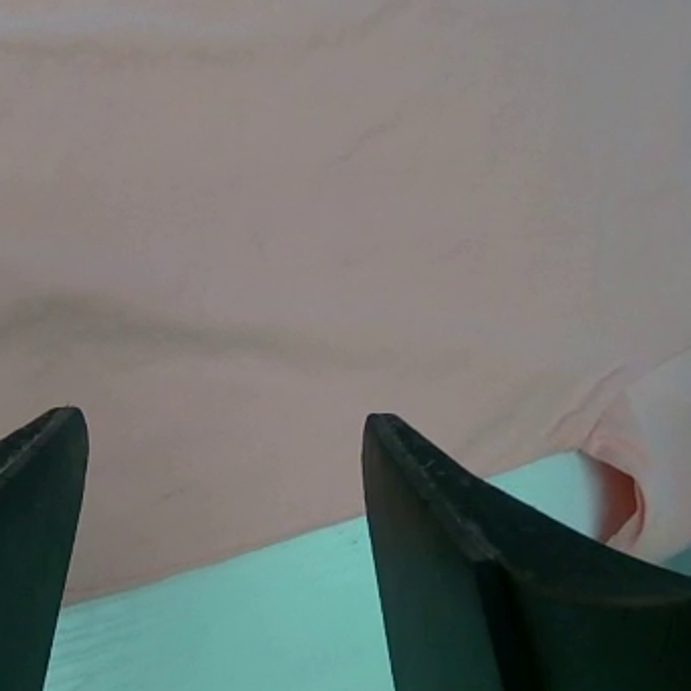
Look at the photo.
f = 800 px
gripper tip distance to the salmon-orange cotton t-shirt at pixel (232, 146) ... 198 millimeters
